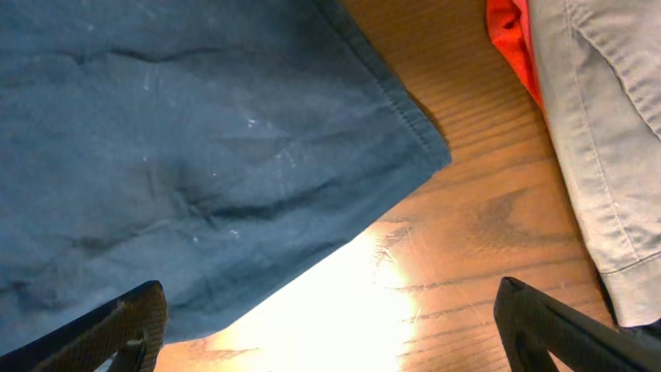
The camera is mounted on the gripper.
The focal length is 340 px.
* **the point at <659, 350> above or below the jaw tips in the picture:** below
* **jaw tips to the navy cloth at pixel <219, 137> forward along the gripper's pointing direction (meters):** 0.15
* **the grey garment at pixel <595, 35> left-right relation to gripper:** right
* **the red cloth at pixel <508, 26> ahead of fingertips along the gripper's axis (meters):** 0.15
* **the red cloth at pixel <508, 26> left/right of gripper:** right
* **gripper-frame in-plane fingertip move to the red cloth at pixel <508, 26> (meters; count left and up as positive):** [-0.11, +0.07]
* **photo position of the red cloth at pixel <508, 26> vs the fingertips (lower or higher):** higher
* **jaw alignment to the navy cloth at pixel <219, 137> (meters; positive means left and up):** [+0.07, +0.01]
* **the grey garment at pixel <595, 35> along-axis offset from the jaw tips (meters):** 0.13
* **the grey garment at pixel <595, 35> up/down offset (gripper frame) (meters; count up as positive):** +0.07
